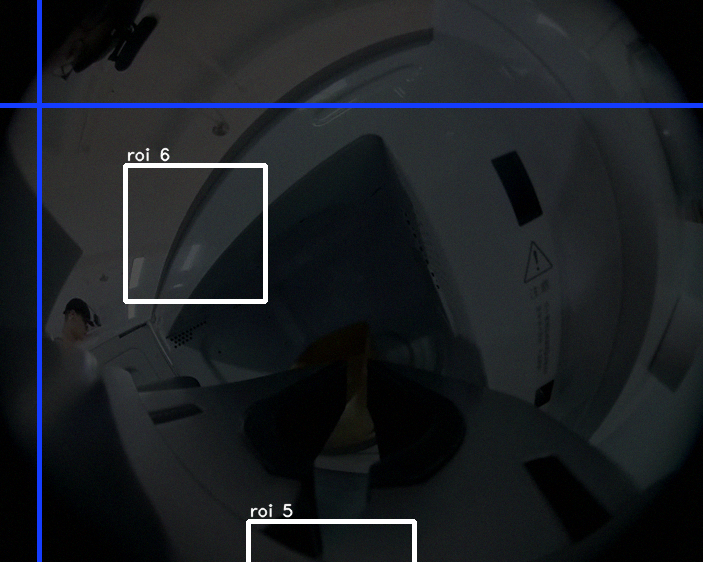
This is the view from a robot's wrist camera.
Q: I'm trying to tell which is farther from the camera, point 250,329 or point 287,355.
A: point 287,355
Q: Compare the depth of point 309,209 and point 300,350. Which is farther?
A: point 300,350
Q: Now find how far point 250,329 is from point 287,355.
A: 9.3 centimetres
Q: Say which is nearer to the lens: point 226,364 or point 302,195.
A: point 302,195
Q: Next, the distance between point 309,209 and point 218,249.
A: 4.9 centimetres
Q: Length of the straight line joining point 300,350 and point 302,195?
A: 35.1 centimetres
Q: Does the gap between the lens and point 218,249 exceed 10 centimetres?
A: nope
